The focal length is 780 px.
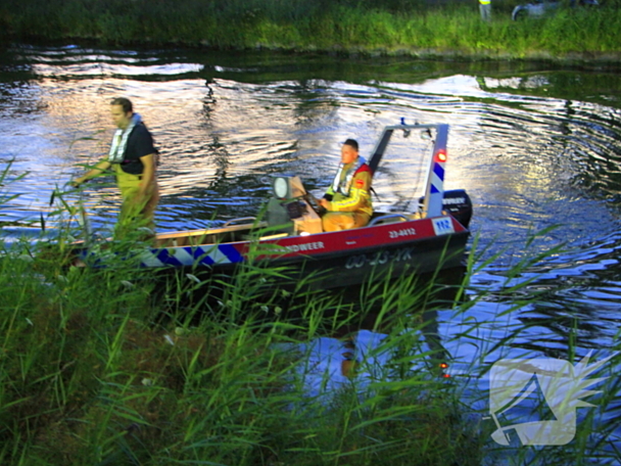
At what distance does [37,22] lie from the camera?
3328cm

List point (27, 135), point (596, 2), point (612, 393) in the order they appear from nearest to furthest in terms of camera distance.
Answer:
point (612, 393) → point (27, 135) → point (596, 2)

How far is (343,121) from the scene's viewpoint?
719 inches

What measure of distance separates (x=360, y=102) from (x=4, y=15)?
21499mm

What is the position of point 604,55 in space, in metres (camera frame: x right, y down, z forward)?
(8.88, -5.36, 23.74)

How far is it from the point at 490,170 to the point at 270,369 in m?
10.1

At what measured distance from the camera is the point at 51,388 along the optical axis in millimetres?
4406

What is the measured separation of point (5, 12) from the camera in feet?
113

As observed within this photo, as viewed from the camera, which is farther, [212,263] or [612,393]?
[212,263]

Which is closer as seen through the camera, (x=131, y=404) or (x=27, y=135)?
(x=131, y=404)

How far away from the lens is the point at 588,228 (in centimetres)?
1079

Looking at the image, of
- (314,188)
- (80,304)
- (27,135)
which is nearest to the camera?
(80,304)

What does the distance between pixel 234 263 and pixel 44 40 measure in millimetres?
28594

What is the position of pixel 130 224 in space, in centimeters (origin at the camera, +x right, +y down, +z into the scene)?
(-139, -7, 596)

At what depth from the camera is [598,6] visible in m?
25.5

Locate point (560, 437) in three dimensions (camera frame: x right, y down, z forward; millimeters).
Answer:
(1375, 1128, 4317)

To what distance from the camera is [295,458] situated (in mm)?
4087

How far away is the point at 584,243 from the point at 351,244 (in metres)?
3.54

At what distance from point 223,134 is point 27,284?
40.5 ft

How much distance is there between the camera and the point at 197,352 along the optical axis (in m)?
4.45

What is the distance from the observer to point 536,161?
1474 centimetres

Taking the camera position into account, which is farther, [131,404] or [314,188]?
[314,188]

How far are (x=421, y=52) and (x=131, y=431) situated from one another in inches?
948
